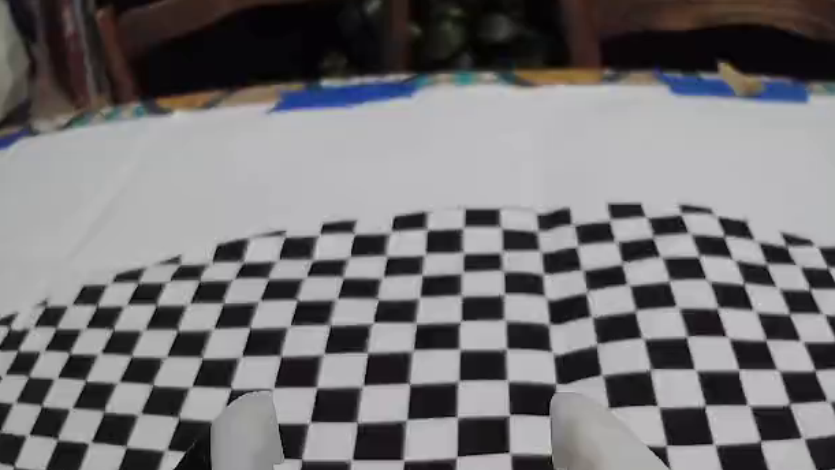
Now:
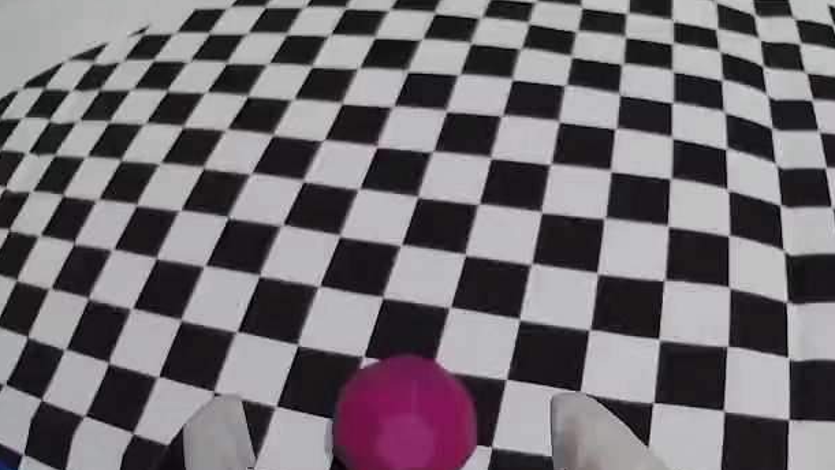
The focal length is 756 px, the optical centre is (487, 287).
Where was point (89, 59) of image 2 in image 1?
[6, 325]
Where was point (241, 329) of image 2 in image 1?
out of view
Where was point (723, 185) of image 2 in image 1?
[502, 377]
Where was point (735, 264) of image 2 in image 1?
[514, 434]
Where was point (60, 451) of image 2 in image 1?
out of view
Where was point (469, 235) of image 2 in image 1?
[302, 445]
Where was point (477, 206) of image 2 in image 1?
[307, 424]
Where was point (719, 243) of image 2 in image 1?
[499, 422]
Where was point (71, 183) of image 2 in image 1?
[5, 423]
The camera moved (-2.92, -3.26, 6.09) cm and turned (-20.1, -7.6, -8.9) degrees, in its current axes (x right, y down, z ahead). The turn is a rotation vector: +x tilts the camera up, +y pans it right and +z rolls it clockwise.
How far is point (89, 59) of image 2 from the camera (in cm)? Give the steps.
Match in image 1: (6, 325)
Lens distortion: too large to triangulate
Estimated depth ≈ 29.7 cm
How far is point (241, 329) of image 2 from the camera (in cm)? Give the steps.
Match in image 1: out of view, so can't triangulate
Estimated depth ≈ 21.1 cm
